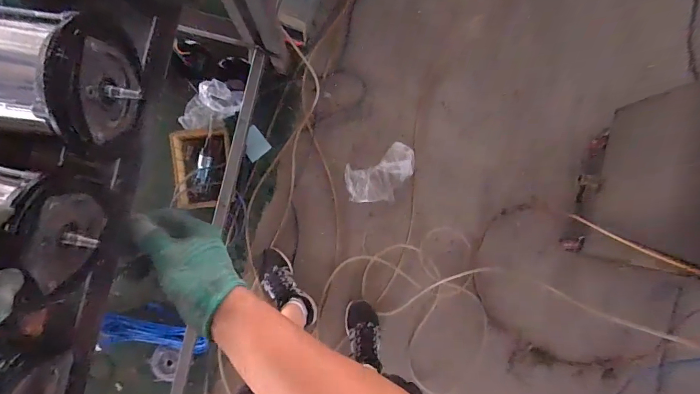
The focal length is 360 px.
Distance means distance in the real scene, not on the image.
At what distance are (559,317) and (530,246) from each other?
0.37 m

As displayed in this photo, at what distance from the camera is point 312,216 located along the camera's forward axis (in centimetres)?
125.6

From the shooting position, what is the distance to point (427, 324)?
4.310 feet

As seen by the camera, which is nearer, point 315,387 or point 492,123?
point 315,387

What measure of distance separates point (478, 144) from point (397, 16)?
53.2 cm

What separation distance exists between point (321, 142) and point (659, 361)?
1.33 metres

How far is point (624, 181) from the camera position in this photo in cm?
120.6

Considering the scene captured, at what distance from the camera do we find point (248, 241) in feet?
4.04

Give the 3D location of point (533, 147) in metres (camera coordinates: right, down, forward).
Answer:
(0.652, -0.175, 1.300)

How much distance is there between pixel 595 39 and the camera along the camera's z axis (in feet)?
4.57

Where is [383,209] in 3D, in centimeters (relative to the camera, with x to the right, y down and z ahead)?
(11.5, 4.2, 126.5)

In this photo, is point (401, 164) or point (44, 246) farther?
point (401, 164)

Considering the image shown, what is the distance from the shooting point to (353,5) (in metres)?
1.27

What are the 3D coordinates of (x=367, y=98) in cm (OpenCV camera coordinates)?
(6.4, -34.9, 129.4)

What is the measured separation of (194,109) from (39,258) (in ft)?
3.20

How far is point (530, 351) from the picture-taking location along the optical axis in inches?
49.50

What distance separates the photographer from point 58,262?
363 mm

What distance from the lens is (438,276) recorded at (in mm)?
1262

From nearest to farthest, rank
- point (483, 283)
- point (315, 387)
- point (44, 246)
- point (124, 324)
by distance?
point (315, 387), point (44, 246), point (124, 324), point (483, 283)

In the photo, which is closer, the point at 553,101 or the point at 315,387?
the point at 315,387

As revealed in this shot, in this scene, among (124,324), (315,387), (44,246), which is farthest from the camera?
(124,324)

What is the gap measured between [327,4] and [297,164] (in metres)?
0.57

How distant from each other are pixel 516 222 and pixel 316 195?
2.327ft
